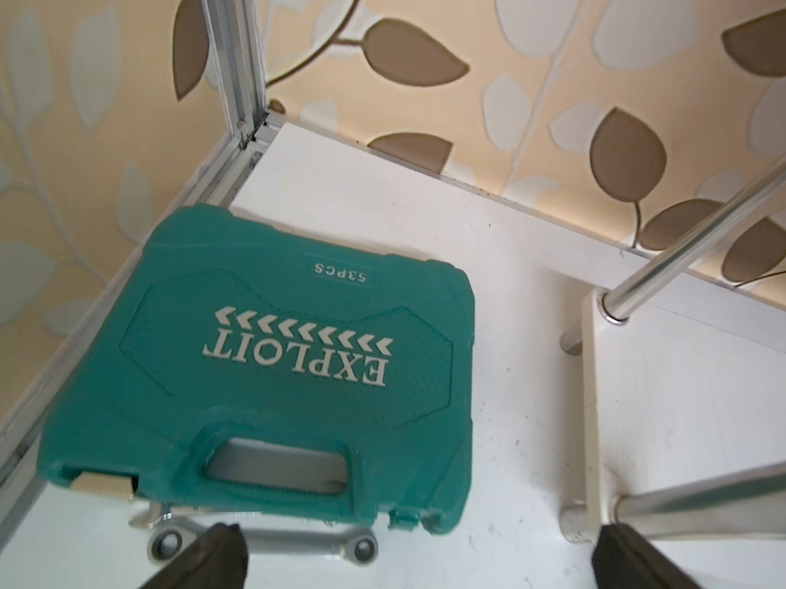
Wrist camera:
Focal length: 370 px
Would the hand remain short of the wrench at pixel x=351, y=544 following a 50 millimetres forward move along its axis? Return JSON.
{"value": true}

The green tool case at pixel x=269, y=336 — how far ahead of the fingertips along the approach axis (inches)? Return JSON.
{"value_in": 6.2}

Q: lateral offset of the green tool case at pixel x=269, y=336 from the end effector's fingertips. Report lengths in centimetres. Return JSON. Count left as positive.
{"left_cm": 10.1}

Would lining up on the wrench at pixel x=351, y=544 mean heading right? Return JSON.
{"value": false}

